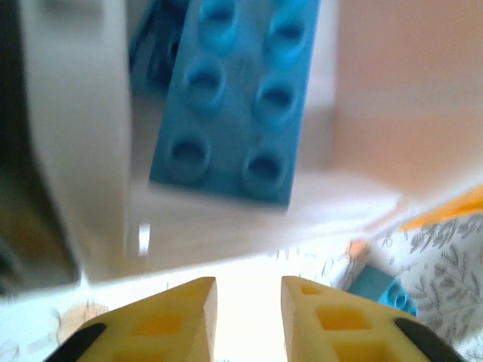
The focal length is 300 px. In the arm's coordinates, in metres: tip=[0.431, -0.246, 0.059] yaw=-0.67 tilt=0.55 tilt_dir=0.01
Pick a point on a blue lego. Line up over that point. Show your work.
Blue lego: pixel (230, 130)
Going straight down, the gripper lands at: (210, 251)
Error right in the image ≈ -0.014 m, ignoring height (the point only appears right of the landing spot because of the viewpoint)
Error up in the image ≈ 0.049 m
Image right, in the arm's axes = (cos(yaw), sin(yaw)) = (cos(-0.67), sin(-0.67)) = (0.784, -0.621)
Image up, in the arm's axes = (-sin(yaw), cos(yaw)) = (0.621, 0.784)
Move = error right · image right + error up · image up = -0.014 · (0.784, -0.621) + 0.049 · (0.621, 0.784) = (0.019, 0.047) m
Goal = tip + move = (0.431, -0.246) + (0.019, 0.047) = (0.450, -0.199) m
Distance to move = √(0.019² + 0.047²) = 0.051 m
Lined up already (within 0.02 m)? 0.051 ≥ 0.02, so no
